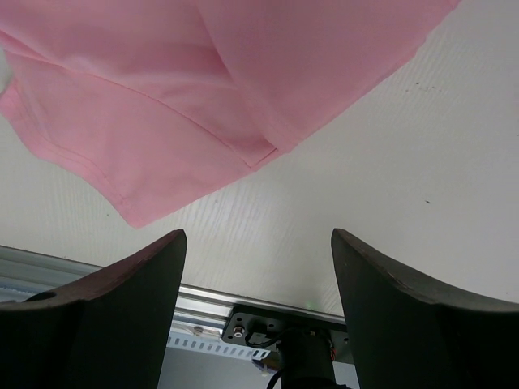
The pink cloth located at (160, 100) lies roughly 0.14 m from the fingertips.
